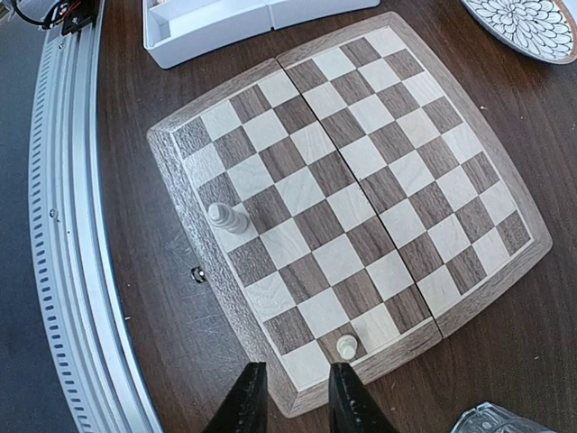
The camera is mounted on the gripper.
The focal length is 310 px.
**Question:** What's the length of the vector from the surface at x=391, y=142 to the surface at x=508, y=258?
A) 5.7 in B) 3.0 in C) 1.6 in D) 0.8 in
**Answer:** A) 5.7 in

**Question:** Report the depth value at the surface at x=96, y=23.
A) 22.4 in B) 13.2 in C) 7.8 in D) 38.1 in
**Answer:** B) 13.2 in

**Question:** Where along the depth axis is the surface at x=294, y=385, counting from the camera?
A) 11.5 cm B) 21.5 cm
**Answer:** B) 21.5 cm

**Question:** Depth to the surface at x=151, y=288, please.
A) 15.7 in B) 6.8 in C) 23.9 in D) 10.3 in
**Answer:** D) 10.3 in

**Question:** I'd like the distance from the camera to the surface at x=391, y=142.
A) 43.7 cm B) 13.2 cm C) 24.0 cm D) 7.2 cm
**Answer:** C) 24.0 cm

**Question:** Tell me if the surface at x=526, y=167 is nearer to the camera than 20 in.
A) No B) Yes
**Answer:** B) Yes

